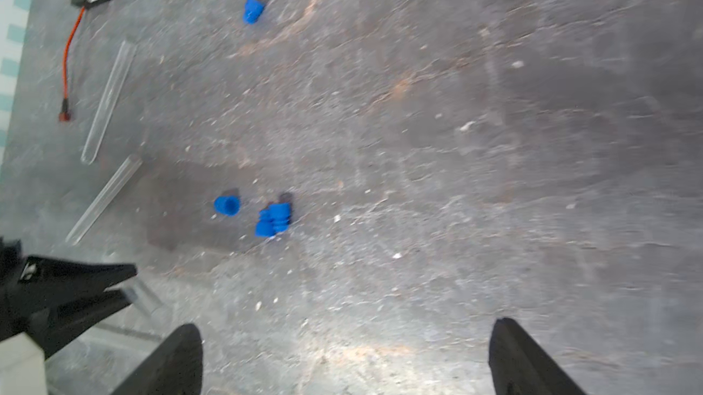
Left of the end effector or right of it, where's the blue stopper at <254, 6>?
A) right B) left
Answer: B
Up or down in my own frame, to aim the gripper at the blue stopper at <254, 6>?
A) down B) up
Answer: B
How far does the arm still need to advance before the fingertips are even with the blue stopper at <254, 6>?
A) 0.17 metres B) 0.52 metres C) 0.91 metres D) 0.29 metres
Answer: D
